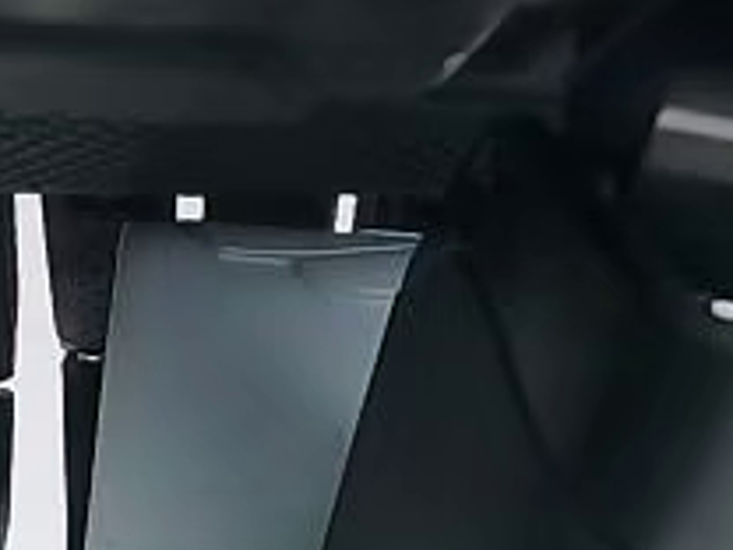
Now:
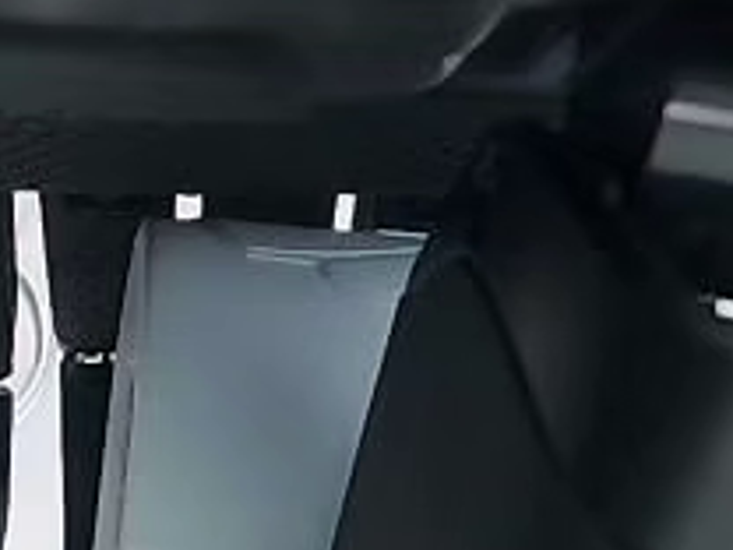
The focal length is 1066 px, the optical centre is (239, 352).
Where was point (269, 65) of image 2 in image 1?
on the gripper
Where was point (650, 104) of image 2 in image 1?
on the gripper
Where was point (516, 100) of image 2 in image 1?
on the gripper
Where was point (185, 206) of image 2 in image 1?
on the gripper
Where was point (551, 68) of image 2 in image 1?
on the gripper
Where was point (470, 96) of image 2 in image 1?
on the gripper
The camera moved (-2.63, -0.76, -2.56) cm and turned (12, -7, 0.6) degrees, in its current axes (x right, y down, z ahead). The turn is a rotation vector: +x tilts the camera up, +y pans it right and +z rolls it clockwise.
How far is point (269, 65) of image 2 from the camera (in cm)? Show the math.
In image 1: it moves with the camera, so can't triangulate
Depth by eye: about 6.2 cm
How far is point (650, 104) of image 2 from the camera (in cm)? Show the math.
In image 1: it moves with the camera, so can't triangulate
Depth by eye: about 6.1 cm
